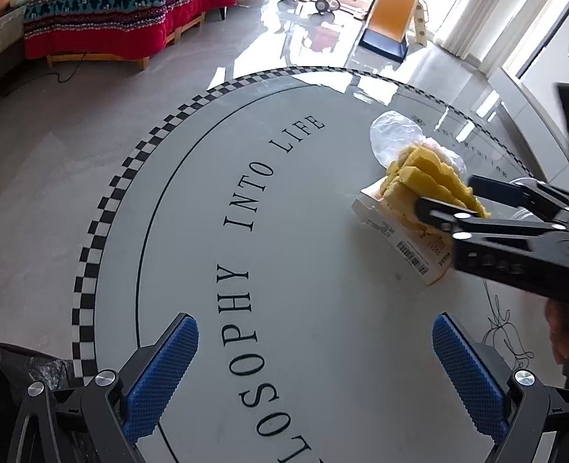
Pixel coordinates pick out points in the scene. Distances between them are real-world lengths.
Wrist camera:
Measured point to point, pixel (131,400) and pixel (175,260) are 13.8 cm apart.
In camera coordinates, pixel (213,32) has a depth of 135.4 cm.
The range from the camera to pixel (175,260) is 19.4 cm.
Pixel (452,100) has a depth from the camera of 164.7 cm.
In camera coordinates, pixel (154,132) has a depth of 25.6 cm.
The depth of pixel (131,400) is 6.2 cm.
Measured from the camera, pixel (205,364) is 16.1 cm away.
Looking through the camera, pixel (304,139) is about 29.4 cm away.
